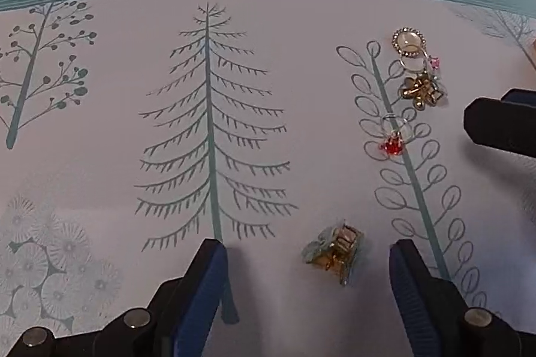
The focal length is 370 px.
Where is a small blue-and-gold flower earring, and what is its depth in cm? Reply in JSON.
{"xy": [334, 247], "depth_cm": 13.1}
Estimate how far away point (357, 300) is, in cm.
12.6
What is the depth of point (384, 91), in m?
0.18
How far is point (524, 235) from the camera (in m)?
0.15
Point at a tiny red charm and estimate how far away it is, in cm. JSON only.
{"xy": [391, 144], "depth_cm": 16.2}
